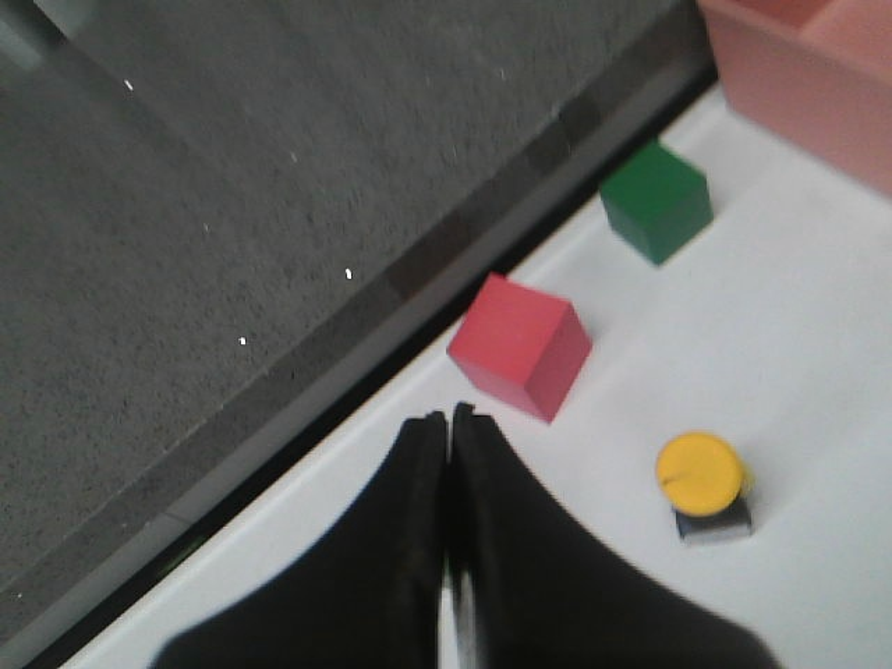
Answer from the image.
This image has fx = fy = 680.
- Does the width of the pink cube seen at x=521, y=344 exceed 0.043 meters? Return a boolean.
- True
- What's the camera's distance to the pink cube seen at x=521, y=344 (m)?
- 0.407 meters.
